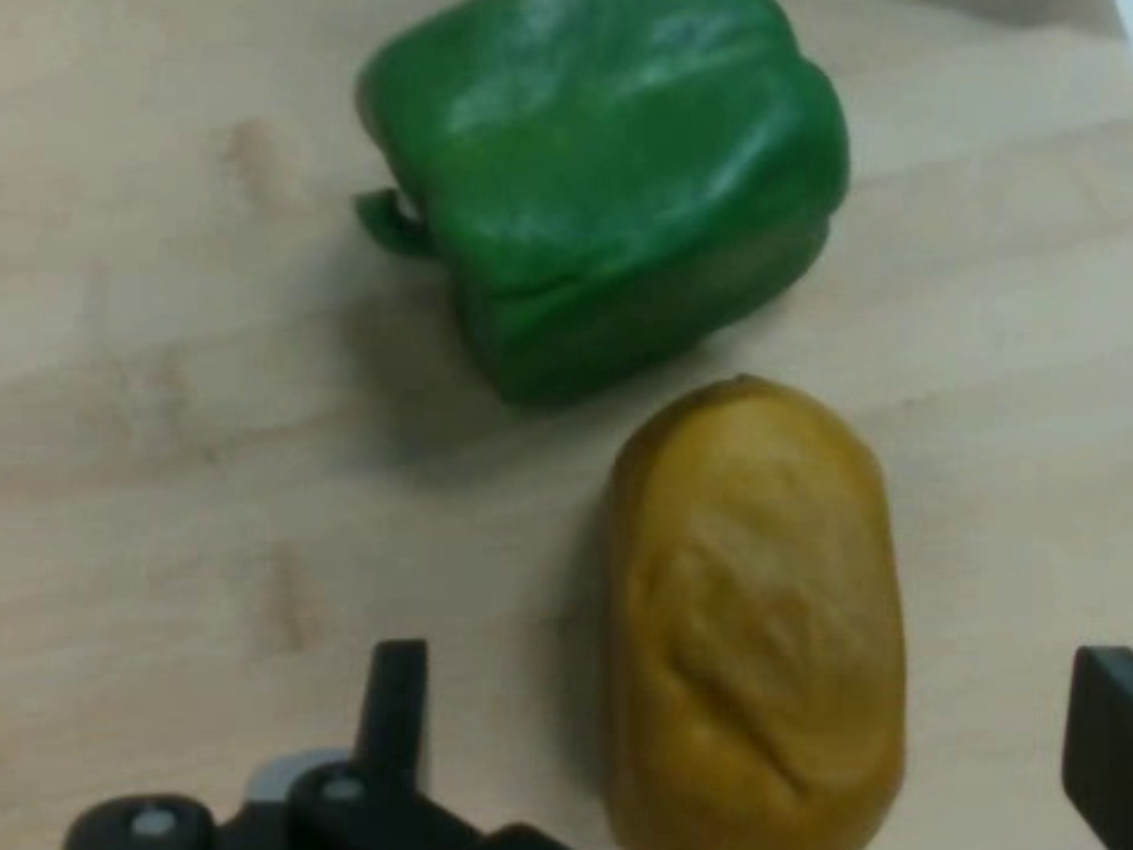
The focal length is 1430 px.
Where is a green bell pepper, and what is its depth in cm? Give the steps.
Pixel: (606, 155)
Edge pixels: (438, 255), (794, 41)
Apparent size = √((794 - 438)² + (255 - 41)²) = 415 px
Actual size ≈ 7.5 cm
Distance = focal length × actual size / apparent size = 1430 × 7.5 / 415 = 25.8 cm
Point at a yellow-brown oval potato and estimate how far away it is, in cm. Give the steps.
Pixel: (758, 616)
Edge pixels: (604, 639), (903, 639)
Apparent size = 903 - 604 = 299 px
Actual size ≈ 4.9 cm
Distance = focal length × actual size / apparent size = 1430 × 4.9 / 299 = 23.4 cm
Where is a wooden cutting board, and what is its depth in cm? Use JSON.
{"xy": [24, 335], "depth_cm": 31.8}
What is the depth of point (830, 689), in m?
0.230
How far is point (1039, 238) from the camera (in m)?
0.301
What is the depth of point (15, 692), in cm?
29.9
